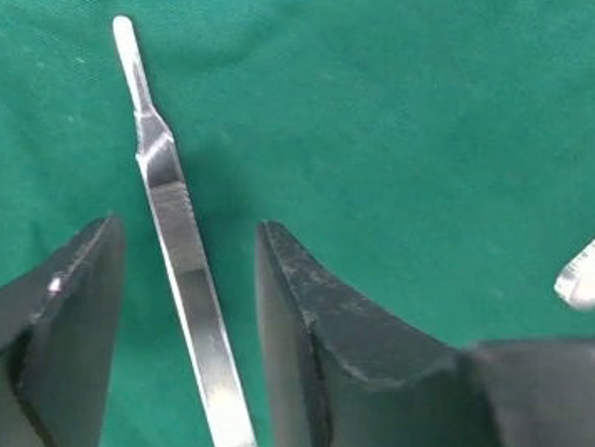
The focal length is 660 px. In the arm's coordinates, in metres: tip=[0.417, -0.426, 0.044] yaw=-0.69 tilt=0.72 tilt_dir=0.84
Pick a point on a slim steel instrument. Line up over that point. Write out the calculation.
Slim steel instrument: pixel (149, 143)
Where the gripper would land: (186, 212)
Error right in the image ≈ -0.009 m
Error up in the image ≈ 0.017 m
Image right, in the arm's axes = (cos(yaw), sin(yaw)) = (cos(-0.69), sin(-0.69)) = (0.771, -0.637)
Image up, in the arm's axes = (-sin(yaw), cos(yaw)) = (0.637, 0.771)
Move = error right * image right + error up * image up = -0.009 * (0.771, -0.637) + 0.017 * (0.637, 0.771) = (0.004, 0.019) m
New position = tip + move = (0.417, -0.426) + (0.004, 0.019) = (0.421, -0.407) m
Distance to move = sqrt(0.004^2 + 0.019^2) = 0.019 m
Lined up to begin with (within 0.02 m)? 0.019 < 0.02, so yes
